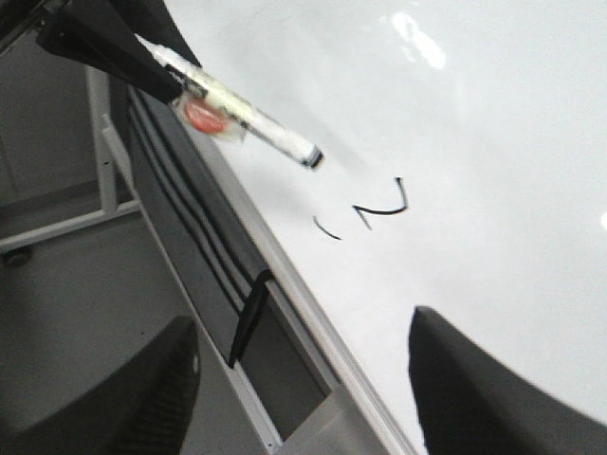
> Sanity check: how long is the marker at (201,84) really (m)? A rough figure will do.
0.11 m
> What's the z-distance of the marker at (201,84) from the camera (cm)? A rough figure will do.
24 cm
